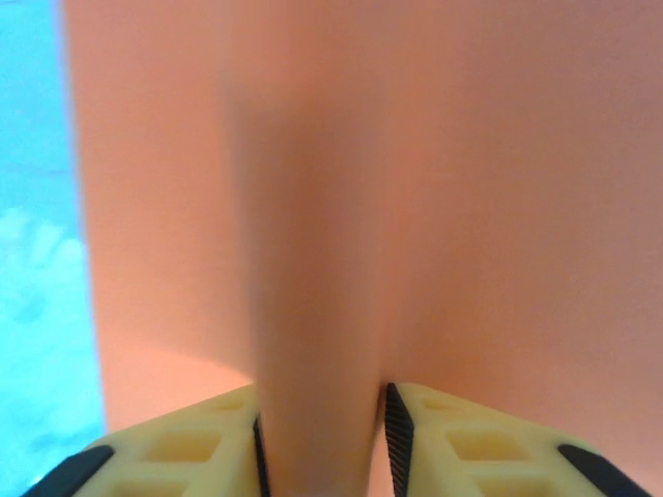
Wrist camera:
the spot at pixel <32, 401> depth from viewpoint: 12.2 centimetres
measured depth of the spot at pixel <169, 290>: 10.0 centimetres
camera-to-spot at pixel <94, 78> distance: 8.5 centimetres
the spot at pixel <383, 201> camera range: 8.4 centimetres
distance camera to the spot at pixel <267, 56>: 7.8 centimetres
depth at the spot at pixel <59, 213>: 9.8 centimetres
